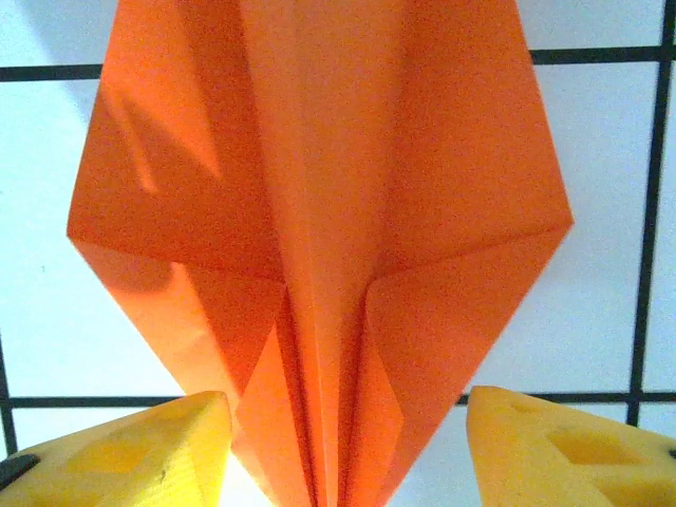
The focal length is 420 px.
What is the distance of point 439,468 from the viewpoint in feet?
0.439

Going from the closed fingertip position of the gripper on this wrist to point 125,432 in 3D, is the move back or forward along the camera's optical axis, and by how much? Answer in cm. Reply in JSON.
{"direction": "back", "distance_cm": 2.1}

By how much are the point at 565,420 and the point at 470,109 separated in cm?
6.6

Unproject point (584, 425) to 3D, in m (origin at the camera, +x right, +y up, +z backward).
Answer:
(0.042, -0.028, -0.070)

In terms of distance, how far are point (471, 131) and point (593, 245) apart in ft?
0.190

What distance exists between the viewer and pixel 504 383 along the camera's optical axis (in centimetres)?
12.9

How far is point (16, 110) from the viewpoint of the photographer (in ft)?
0.391

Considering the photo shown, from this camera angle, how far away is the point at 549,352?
12.7 centimetres

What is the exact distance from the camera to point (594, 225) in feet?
0.395

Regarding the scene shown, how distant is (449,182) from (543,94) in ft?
0.151

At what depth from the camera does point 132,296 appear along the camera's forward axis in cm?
9.6

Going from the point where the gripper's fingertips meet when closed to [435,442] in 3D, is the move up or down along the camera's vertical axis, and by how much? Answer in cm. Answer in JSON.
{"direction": "down", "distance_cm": 2.4}

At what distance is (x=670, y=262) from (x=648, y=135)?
38 millimetres

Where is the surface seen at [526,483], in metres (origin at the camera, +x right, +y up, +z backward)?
(0.030, -0.035, -0.065)

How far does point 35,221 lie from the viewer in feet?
0.407

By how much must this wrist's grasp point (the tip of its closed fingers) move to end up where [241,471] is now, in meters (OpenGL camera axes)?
(-0.034, -0.035, -0.043)

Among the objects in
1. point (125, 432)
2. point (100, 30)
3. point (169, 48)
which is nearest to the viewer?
point (125, 432)

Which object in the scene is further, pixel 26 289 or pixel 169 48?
pixel 26 289

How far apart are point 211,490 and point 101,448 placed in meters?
0.024

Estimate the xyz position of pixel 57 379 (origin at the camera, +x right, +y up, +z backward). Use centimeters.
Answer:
(-9.0, -3.9, -13.2)

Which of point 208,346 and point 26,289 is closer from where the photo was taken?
point 208,346

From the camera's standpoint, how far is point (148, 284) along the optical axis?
96 mm

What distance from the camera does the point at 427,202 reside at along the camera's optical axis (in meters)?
0.097

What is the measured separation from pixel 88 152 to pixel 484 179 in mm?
90

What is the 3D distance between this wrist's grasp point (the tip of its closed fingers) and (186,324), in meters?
0.042

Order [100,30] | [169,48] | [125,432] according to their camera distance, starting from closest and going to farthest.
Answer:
[125,432]
[169,48]
[100,30]

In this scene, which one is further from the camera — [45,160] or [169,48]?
[45,160]
